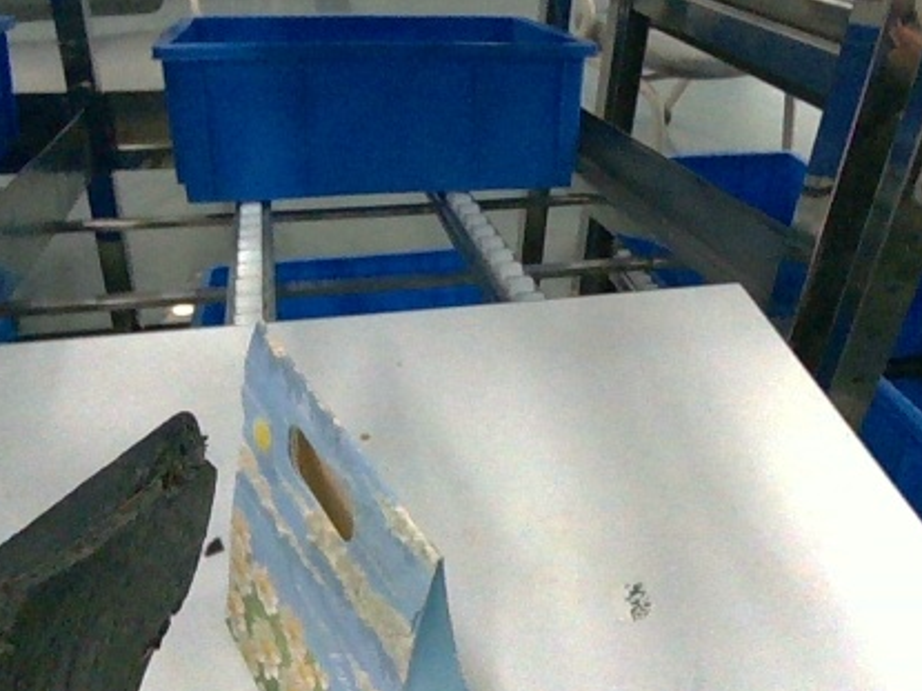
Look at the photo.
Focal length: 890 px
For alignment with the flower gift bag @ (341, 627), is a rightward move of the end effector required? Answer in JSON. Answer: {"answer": false}
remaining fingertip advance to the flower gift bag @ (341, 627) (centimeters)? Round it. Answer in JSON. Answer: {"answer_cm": 11}
